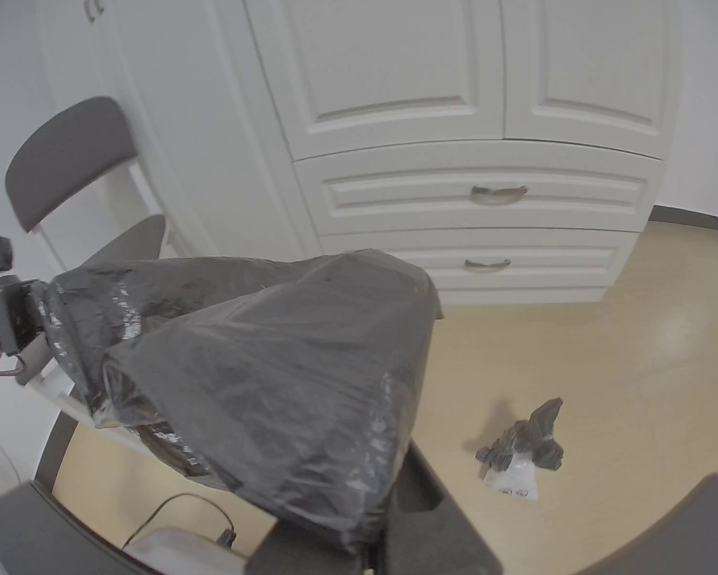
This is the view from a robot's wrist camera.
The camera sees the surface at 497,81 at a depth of 0.28 m.
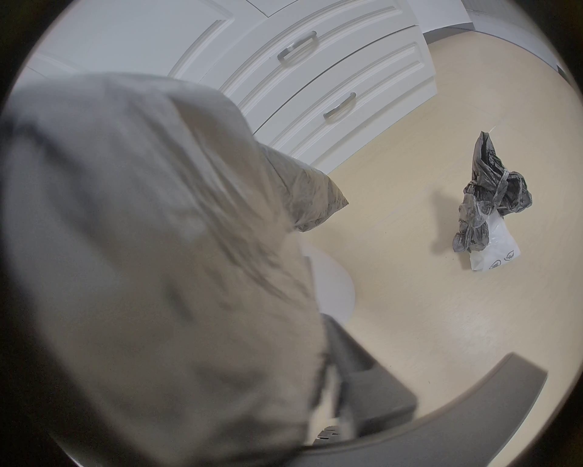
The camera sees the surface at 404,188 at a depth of 0.31 m.
